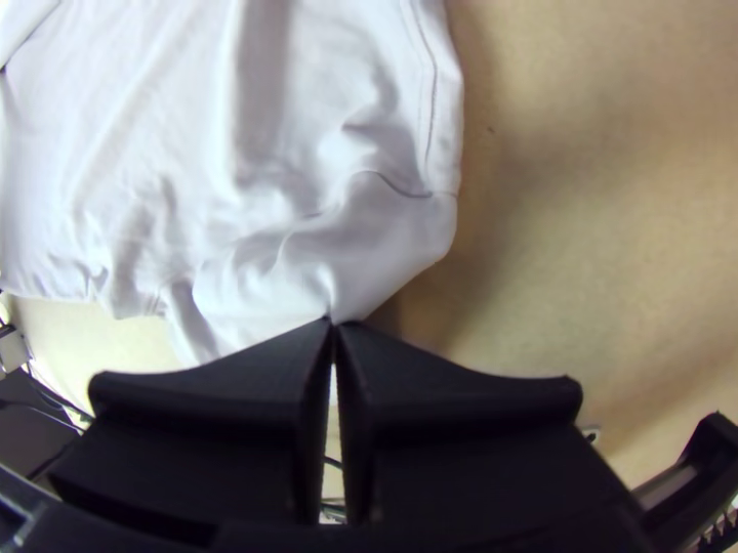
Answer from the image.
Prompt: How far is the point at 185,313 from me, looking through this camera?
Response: Depth: 7.6 in.

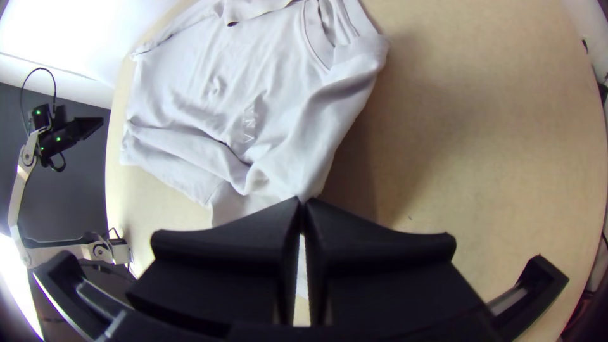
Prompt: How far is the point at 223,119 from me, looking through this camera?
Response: Depth: 9.4 in.

